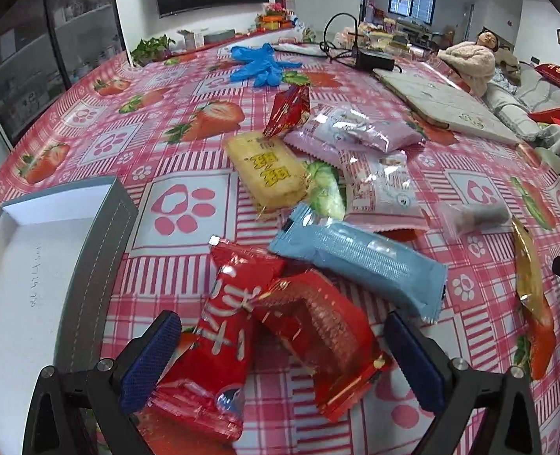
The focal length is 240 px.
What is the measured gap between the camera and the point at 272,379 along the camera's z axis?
0.299ft

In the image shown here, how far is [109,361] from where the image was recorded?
0.06 metres

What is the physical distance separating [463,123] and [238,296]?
0.33 meters

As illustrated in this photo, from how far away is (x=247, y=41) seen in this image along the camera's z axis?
6.561ft

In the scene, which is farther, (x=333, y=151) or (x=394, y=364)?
(x=333, y=151)

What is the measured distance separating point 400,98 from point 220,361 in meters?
0.36

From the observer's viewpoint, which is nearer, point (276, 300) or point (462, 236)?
point (276, 300)

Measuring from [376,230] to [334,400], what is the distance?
89mm

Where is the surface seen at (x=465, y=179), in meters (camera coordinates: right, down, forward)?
(0.170, -0.047, 0.171)

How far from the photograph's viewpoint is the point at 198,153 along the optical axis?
0.18 m

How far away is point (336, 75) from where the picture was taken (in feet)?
1.02

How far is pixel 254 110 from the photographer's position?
230 mm

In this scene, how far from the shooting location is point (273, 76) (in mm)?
264

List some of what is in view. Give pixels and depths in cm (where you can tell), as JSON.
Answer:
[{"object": "gold bar", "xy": [527, 275]}, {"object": "grey box", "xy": [92, 259], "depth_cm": 9.6}, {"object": "light blue bar", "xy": [358, 259], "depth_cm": 11.1}, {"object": "yellow cracker pack", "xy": [268, 169], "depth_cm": 15.0}, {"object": "flat white board", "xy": [444, 102], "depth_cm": 26.5}]

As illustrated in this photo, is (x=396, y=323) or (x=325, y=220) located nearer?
(x=396, y=323)

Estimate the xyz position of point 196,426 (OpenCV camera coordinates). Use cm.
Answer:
(-3.5, 8.1, 7.0)

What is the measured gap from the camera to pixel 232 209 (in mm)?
148

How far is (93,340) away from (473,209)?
0.838ft
